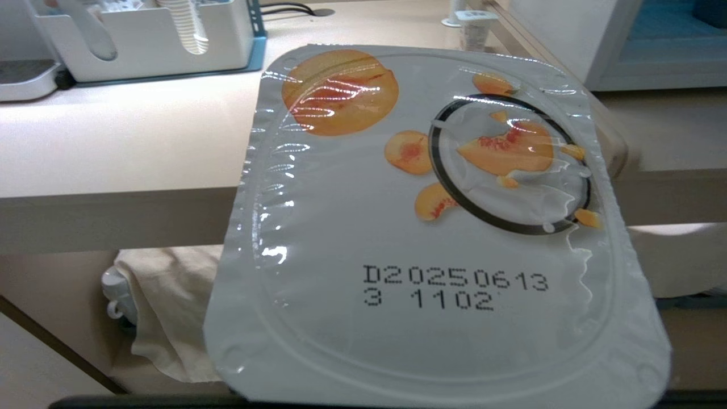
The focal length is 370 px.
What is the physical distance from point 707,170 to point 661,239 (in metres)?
0.335

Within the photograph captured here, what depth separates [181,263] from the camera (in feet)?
2.376

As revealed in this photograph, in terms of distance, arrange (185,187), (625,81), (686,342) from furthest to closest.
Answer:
(686,342)
(625,81)
(185,187)

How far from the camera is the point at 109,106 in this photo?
1.779 ft

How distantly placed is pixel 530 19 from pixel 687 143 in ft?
1.090

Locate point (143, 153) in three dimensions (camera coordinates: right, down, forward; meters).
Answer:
(-0.268, -0.064, 0.450)

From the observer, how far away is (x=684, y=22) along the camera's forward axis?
1.843 ft

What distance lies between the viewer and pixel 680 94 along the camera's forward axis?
0.507 meters

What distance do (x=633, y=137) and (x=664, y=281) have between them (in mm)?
457

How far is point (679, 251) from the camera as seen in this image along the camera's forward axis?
68.5cm

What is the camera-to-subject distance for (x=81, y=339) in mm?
683

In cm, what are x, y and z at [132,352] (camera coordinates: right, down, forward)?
(-47.1, 29.9, 75.0)

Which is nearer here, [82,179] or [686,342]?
[82,179]

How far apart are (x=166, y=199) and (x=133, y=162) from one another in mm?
78

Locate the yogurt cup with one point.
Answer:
[431,226]

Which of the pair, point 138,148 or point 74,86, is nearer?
point 138,148

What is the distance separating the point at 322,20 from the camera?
0.799 metres

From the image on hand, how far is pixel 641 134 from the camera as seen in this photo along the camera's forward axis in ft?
1.458
